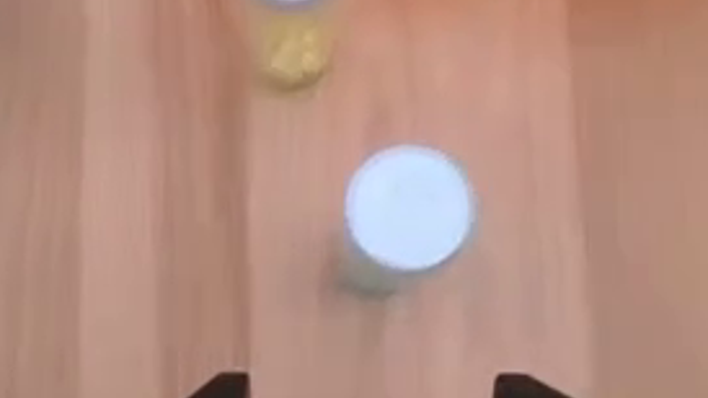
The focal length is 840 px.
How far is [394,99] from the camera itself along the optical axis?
0.24m

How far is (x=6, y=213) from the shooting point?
227mm

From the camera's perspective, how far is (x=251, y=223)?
0.23 meters

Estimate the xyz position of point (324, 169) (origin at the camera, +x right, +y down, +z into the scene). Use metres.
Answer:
(-0.009, -0.008, 0.238)

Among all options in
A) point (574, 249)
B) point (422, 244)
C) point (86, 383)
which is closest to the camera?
point (422, 244)

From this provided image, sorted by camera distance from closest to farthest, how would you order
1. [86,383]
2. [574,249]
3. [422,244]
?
[422,244]
[86,383]
[574,249]

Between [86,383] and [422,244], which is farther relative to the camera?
[86,383]

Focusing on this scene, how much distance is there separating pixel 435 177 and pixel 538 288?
7.4 centimetres

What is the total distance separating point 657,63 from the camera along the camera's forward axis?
0.25 m

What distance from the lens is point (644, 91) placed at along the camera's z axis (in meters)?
0.25

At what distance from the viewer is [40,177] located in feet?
0.76

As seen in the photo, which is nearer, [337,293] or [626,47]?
[337,293]

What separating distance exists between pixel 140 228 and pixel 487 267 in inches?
3.82

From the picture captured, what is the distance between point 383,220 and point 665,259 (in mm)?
106

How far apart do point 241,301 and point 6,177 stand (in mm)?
75

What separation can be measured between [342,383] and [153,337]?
53 mm

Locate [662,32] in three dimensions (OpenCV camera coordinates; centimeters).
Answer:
(9.0, -4.8, 25.7)

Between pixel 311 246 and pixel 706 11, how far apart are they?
0.451ft

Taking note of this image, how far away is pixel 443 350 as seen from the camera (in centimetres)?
22.9

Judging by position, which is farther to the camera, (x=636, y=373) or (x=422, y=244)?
(x=636, y=373)

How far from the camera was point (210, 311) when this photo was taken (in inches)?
8.88

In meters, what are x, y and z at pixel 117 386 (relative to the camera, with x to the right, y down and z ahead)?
(-0.064, 0.051, 0.219)

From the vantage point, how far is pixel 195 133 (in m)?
0.24
